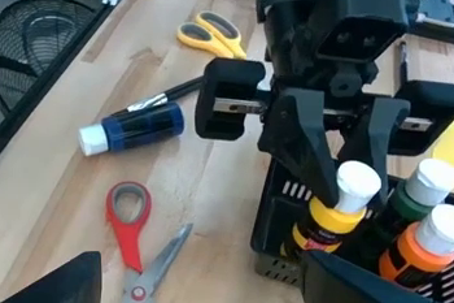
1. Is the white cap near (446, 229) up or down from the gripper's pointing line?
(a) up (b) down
b
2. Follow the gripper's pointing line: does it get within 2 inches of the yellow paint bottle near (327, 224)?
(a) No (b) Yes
a
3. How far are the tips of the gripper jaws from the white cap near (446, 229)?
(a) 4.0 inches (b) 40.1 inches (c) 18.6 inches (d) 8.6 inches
d
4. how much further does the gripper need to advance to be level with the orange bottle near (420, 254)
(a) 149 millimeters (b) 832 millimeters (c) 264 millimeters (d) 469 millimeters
a
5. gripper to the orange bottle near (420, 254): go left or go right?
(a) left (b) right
b
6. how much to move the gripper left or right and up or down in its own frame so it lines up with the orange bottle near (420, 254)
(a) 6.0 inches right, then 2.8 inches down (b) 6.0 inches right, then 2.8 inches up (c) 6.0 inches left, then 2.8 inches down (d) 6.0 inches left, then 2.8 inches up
a
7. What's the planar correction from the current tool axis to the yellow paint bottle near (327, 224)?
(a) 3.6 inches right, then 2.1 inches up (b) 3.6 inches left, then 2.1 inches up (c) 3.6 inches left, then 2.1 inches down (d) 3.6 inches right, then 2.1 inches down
d
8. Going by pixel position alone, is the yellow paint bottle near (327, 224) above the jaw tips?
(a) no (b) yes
b
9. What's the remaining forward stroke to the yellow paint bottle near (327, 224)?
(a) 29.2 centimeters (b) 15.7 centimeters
b
